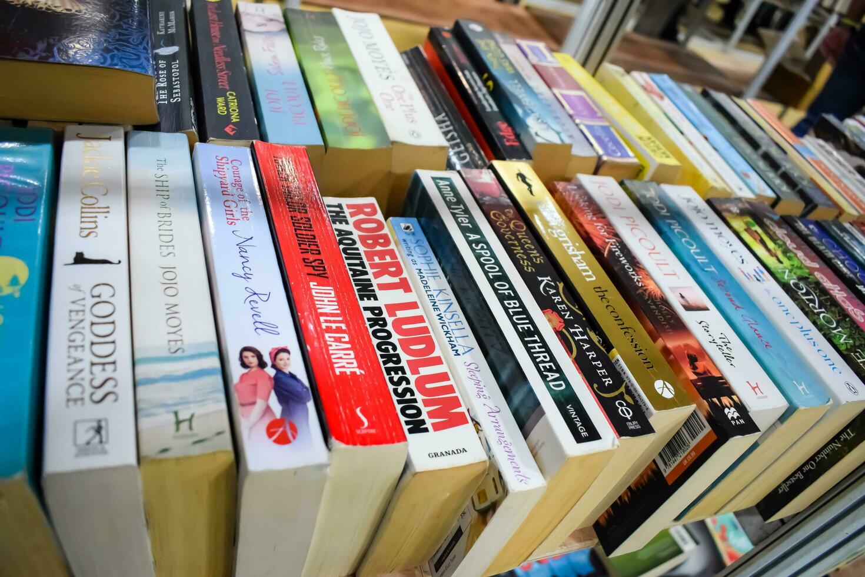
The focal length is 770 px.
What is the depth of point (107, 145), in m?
0.47
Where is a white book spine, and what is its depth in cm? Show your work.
Pixel: (690, 302)
Edge pixels: (581, 175), (777, 417)
Span in pixels = √((777 - 581)² + (417 - 175)²) = 311 px
Actual span ≈ 21.1 cm
Distance from the camera = focal length × actual span / span in pixels = 770 × 21.1 / 311 = 52.2 cm
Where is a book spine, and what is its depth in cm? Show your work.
Pixel: (90, 311)
Edge pixels: (85, 470), (93, 127)
Span in pixels = √((93 - 85)² + (470 - 127)²) = 343 px
Actual span ≈ 16.7 cm
Distance from the camera = focal length × actual span / span in pixels = 770 × 16.7 / 343 = 37.5 cm
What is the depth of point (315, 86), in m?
0.59
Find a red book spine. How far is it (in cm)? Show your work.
Pixel: (325, 302)
Edge pixels: (270, 143), (372, 444)
Span in pixels = √((372 - 270)² + (444 - 143)²) = 318 px
Actual span ≈ 17.5 cm
Distance from the camera = focal length × actual span / span in pixels = 770 × 17.5 / 318 = 42.4 cm
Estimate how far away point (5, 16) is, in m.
0.45
